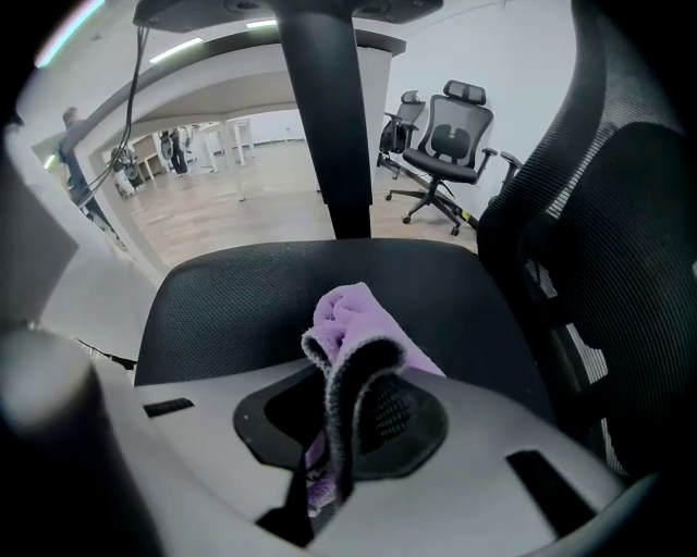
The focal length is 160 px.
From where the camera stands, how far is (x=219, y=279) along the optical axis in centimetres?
13.4

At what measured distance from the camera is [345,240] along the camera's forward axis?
17.7cm

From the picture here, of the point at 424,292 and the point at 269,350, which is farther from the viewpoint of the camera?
the point at 424,292

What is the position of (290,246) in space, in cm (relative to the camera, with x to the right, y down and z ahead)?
(-6.0, -3.1, 16.3)

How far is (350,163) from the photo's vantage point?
14.2 centimetres

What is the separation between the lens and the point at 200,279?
13.3 cm

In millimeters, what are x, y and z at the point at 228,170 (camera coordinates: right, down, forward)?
(-1860, -1639, 1947)

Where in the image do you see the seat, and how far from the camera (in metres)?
[252,293], 0.131 metres

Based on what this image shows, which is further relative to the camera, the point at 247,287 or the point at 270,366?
the point at 247,287

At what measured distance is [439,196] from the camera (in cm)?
131.0

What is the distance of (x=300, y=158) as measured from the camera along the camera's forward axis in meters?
2.226

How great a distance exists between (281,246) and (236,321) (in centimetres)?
8.4

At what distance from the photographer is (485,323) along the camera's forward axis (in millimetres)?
146

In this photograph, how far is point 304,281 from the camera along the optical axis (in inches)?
5.63

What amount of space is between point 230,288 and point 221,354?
0.189 feet

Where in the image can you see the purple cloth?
(351, 323)

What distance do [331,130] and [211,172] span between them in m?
3.307

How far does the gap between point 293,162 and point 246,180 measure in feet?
2.599

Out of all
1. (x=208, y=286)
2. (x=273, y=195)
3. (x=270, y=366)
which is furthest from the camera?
(x=273, y=195)
